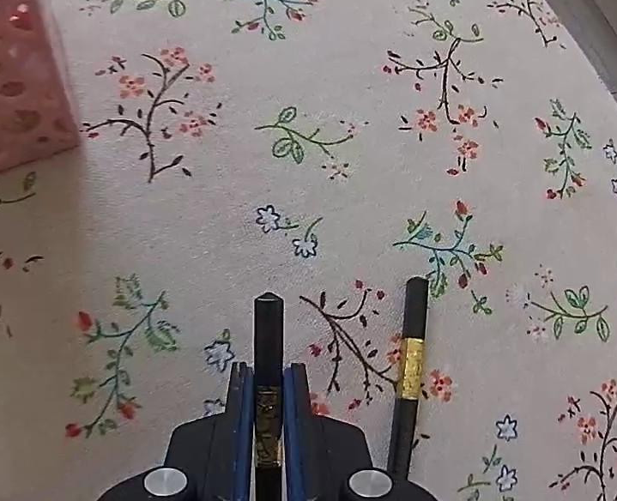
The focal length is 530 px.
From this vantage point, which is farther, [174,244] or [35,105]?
[174,244]

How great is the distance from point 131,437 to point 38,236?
72mm

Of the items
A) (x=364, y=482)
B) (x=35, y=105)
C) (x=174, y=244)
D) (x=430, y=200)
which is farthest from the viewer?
(x=430, y=200)

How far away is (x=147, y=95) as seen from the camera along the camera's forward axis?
182mm

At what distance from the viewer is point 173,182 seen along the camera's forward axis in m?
0.174

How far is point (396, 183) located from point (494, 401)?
0.088m

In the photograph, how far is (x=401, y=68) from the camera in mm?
210

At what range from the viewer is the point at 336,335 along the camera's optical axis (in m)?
0.171

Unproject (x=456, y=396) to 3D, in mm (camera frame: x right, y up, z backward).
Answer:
(52, -50, -174)

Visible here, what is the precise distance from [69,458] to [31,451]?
0.042ft

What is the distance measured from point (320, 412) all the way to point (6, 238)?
118 millimetres

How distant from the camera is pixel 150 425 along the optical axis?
5.91 inches

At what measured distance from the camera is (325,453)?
0.278ft

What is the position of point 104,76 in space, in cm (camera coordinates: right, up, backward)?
(-7.6, 6.6, -18.1)

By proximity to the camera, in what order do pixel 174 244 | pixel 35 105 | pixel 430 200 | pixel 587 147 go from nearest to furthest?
1. pixel 35 105
2. pixel 174 244
3. pixel 430 200
4. pixel 587 147

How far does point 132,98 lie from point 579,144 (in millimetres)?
197

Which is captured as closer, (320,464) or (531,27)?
(320,464)

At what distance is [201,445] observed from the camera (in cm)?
8.8

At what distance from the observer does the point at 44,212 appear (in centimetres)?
16.1

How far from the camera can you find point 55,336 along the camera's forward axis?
0.151 m

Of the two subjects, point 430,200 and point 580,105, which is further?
point 580,105

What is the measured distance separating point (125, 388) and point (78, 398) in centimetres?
1.6

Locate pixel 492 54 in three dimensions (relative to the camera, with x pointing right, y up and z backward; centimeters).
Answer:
(8.7, 9.1, -22.6)
